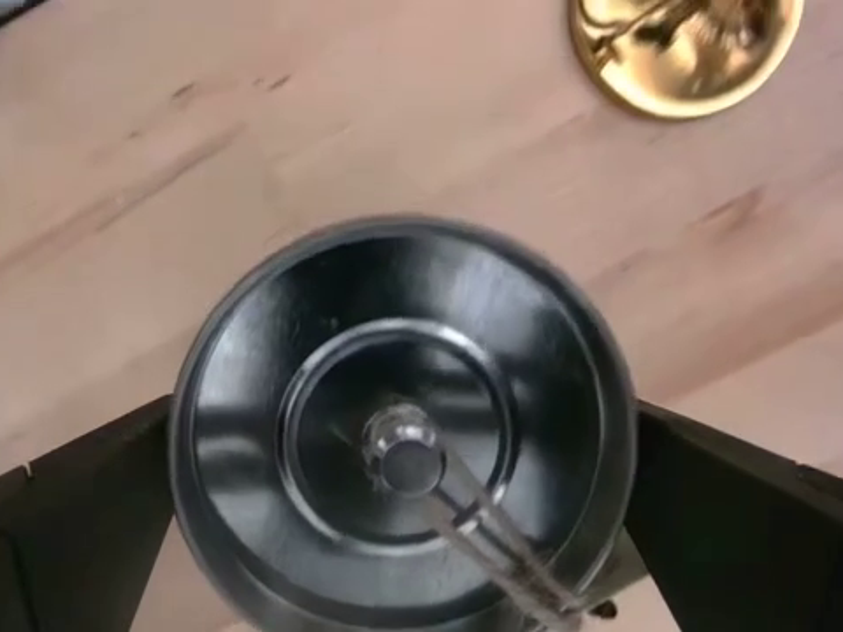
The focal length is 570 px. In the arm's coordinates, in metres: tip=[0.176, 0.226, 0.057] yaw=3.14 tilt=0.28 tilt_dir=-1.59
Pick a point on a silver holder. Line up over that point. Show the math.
Silver holder: at (397, 439)
Spot straight below the gripper: (395, 415)
Gap right in the image ~ -0.002 m
Gap up in the image ~ 0.003 m
Image right, in the arm's axes = (cos(yaw), sin(yaw)) = (cos(3.14), sin(3.14)) = (-1.000, 0.002)
Image up, in the arm's axes = (-sin(yaw), cos(yaw)) = (-0.002, -1.000)
Move = gap right * image right + gap up * image up = -0.002 * (-1.000, 0.002) + 0.003 * (-0.002, -1.000) = (0.002, -0.003) m
Target = tip + move = (0.176, 0.226) + (0.002, -0.003) = (0.178, 0.223) m
Length of the move = sqrt(0.002**2 + (-0.003)**2) = 0.004 m
Lined up before the move (within 0.02 m)? 0.004 < 0.02, so yes
